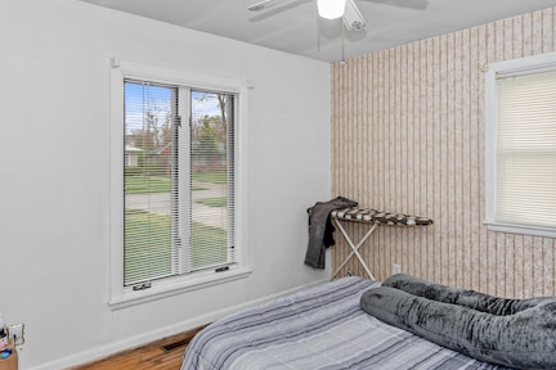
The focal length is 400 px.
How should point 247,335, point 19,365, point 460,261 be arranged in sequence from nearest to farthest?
point 247,335
point 19,365
point 460,261

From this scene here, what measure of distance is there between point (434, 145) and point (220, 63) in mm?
1981

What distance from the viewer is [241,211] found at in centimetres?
370

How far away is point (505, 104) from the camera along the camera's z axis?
295 centimetres

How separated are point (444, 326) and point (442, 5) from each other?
213 centimetres

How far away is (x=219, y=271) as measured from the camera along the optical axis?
3.60m

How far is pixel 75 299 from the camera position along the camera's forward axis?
2.88 meters

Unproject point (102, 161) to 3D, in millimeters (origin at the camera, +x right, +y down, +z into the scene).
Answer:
(-1218, -170, 2957)

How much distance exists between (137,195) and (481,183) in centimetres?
269

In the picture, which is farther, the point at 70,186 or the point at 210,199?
the point at 210,199

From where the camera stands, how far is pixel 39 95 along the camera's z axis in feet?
8.88

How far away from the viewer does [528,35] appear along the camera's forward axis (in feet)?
9.08

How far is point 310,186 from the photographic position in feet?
13.8

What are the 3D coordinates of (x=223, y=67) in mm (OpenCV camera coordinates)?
(-459, -1017, 3512)

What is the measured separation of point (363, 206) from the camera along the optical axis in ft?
13.2

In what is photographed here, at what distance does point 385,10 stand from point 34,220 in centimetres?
273

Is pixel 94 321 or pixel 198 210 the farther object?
pixel 198 210

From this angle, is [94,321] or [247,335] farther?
[94,321]

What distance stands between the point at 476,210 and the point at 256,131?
2037 mm

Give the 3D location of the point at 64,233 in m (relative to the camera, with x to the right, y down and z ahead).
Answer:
(-1.40, 0.32, 2.83)

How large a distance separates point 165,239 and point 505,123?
2.84 metres

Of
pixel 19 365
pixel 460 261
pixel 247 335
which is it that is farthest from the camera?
pixel 460 261

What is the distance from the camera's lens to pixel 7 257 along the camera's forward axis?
264cm
